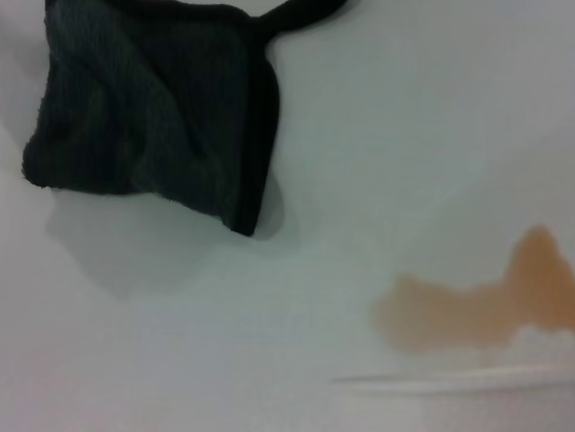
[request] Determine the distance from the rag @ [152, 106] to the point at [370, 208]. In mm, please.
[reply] Looks like 91 mm.
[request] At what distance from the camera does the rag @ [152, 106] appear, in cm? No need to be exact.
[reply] The rag @ [152, 106] sits about 24 cm away.
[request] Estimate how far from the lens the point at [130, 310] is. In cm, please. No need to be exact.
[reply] Roughly 24 cm.
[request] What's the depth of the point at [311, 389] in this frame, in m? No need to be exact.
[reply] Around 0.22 m.
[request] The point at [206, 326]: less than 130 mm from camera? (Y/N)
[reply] N
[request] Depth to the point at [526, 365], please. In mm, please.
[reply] It's roughly 204 mm from the lens.
